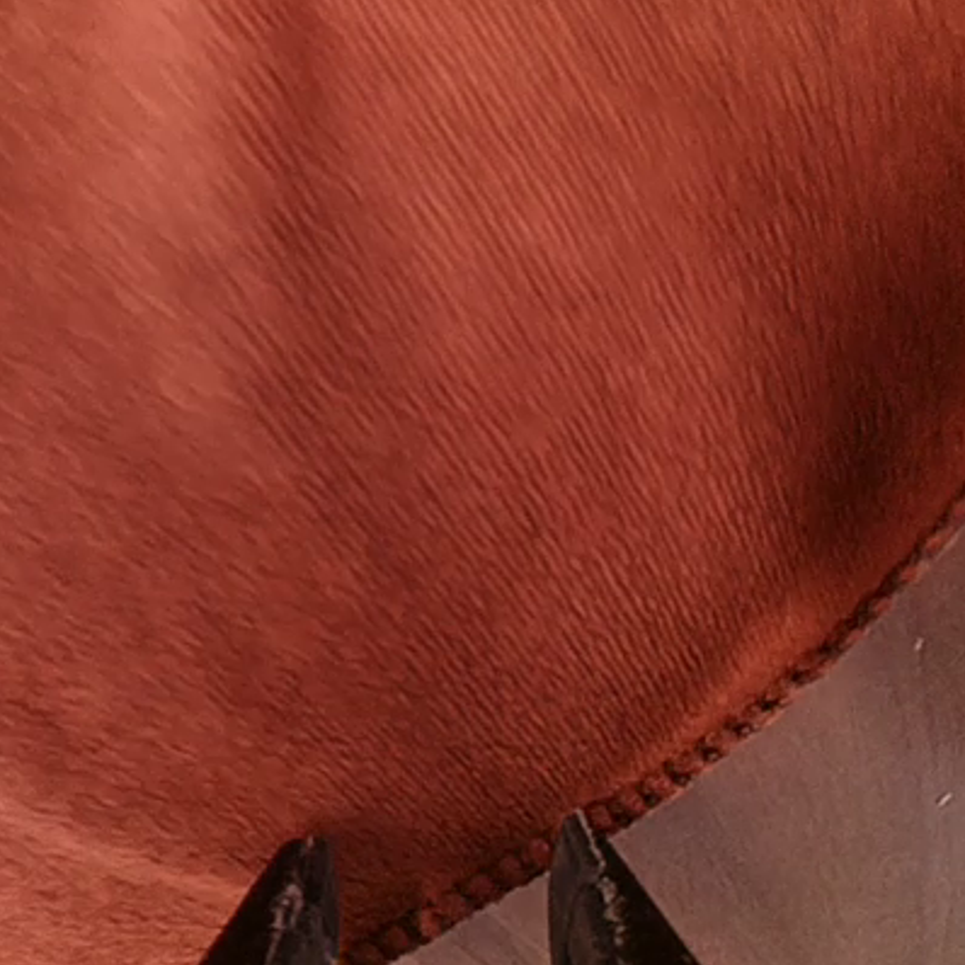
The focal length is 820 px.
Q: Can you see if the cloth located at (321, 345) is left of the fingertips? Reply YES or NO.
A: YES
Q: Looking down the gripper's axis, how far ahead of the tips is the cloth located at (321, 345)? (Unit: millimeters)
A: 13 millimeters
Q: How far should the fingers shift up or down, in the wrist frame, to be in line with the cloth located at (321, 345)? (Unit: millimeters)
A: up: 63 millimeters
